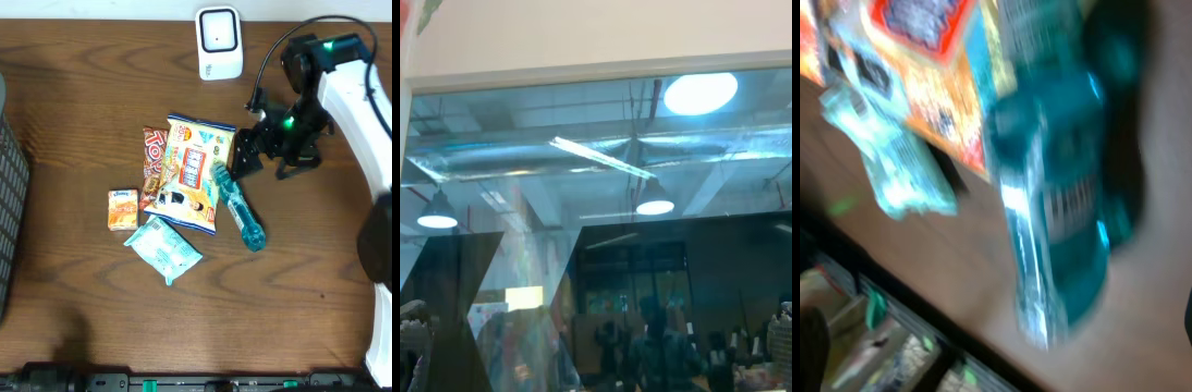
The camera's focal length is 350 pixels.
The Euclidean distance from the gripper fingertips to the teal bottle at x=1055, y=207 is 3 inches.
